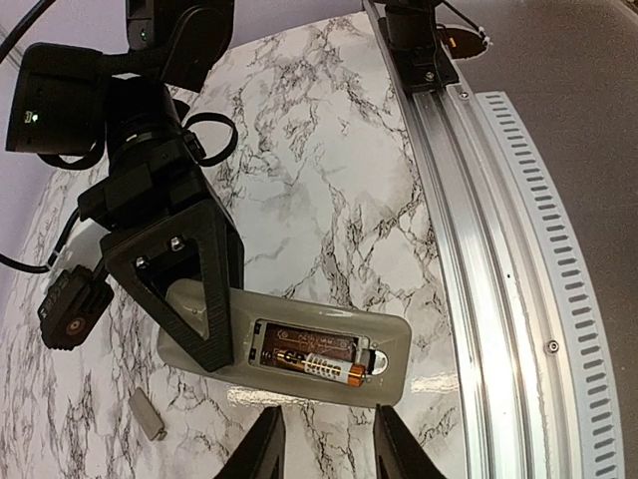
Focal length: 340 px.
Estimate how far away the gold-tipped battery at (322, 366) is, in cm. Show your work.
Physical span ≈ 4.4 cm
Opposite edges: (275, 355), (364, 377)
Span in pixels = √((364 − 275)² + (377 − 355)²) = 92 px
Depth = focal length × physical span ÷ span in pixels = 340 × 4.4 ÷ 92 = 16.3 cm
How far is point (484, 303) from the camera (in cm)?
23.8
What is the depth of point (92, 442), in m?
0.266
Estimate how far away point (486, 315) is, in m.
0.233
